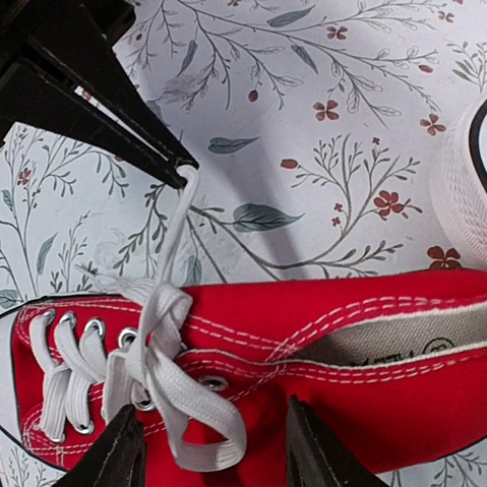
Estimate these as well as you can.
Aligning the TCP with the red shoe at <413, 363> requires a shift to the right.
